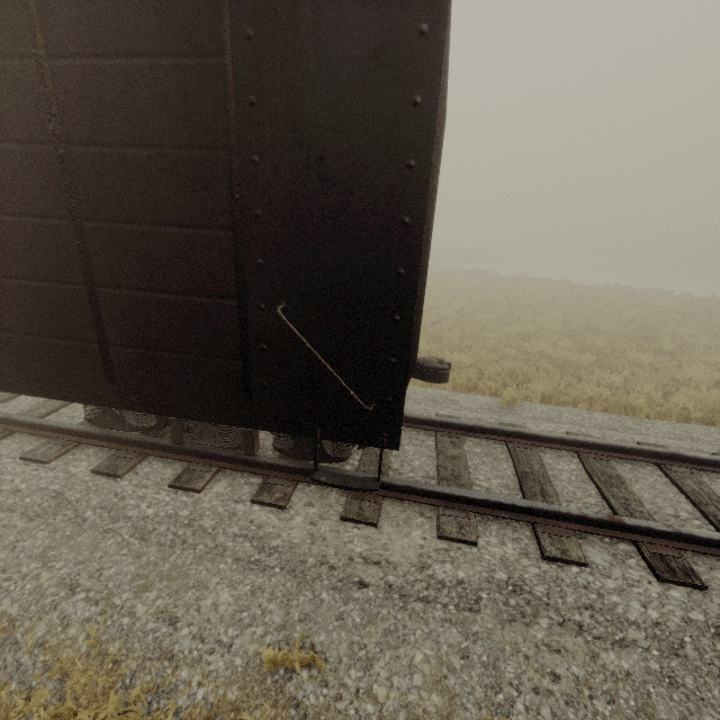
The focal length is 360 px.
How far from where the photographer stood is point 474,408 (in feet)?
21.3

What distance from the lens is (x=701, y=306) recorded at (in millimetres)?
16922

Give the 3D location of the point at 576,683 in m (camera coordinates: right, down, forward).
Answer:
(1.58, 2.37, 2.63)

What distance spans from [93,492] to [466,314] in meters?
12.7

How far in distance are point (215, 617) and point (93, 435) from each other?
303cm

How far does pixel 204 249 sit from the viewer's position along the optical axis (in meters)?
2.71

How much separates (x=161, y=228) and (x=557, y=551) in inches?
176

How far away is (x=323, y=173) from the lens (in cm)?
238

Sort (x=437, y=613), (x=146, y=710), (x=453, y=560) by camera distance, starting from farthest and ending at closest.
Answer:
(x=453, y=560) → (x=437, y=613) → (x=146, y=710)

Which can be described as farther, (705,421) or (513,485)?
(705,421)

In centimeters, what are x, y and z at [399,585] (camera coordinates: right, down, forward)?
(36, 202, 322)

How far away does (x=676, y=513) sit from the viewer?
4.10m

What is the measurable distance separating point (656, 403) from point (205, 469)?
28.7 feet

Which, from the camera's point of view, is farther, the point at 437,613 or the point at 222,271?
the point at 437,613

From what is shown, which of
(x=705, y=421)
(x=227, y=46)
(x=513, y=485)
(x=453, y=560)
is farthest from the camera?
(x=705, y=421)

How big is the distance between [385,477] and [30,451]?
433 cm

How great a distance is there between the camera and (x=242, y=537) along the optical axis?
11.7ft

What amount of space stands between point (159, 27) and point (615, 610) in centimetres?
548

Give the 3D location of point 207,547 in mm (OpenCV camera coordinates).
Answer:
(-1482, 1821, 3500)

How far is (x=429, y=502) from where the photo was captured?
395 cm

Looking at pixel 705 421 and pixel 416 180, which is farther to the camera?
pixel 705 421

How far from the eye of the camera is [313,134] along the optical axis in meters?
2.31

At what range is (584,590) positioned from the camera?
10.4 ft
